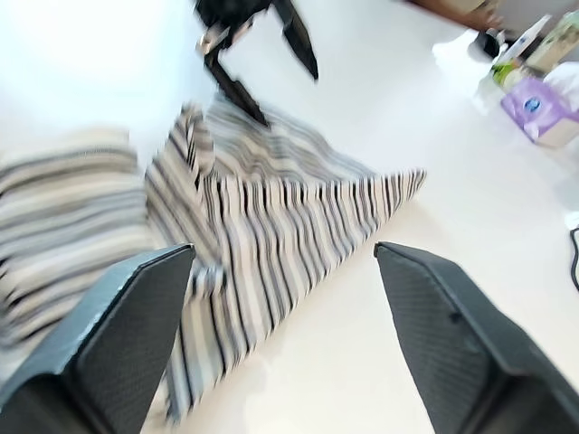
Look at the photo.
90 cm — is the spot at (574, 243) closer than that to the camera?
[a] Yes [b] No
a
What's the distance from my viewpoint to the spot at (431, 414)?
[a] 13.4 cm [b] 6.9 cm [c] 3.5 cm
b
From where this photo was taken, how far away is the spot at (526, 199)?
[a] 167.0 cm [b] 84.0 cm [c] 21.2 cm [d] 42.2 cm
d
Report the depth value at the spot at (59, 232).
[a] 8.8 cm [b] 17.1 cm
b
What distance is the spot at (79, 193) from the camera at?
[a] 7.8 cm [b] 18.5 cm [c] 12.0 cm
b
How far is the spot at (574, 243) to the spot at (232, 248)?
[a] 501.3 cm [b] 108.6 cm [c] 233.3 cm [d] 50.5 cm
d
The spot at (42, 208): more than 12 cm from the lens or not?
[a] No [b] Yes
b
Estimate how far from the lens the spot at (232, 248) is.
[a] 21.0 cm [b] 12.6 cm [c] 35.1 cm
a
